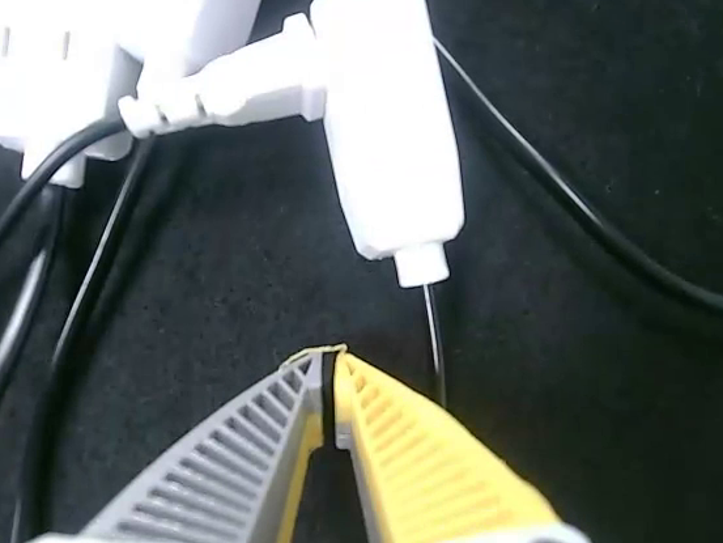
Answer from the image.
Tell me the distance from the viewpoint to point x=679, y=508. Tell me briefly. The depth of point x=679, y=508 is 131 millimeters.
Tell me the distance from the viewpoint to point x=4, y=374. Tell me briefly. The depth of point x=4, y=374 is 123 millimeters.
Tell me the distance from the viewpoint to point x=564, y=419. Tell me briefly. The depth of point x=564, y=419 is 132 millimeters.
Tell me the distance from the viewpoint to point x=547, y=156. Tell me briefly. The depth of point x=547, y=156 is 136 millimeters.
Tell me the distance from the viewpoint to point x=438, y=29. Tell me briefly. The depth of point x=438, y=29 is 138 millimeters.
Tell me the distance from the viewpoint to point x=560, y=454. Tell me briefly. The depth of point x=560, y=454 is 131 millimeters.
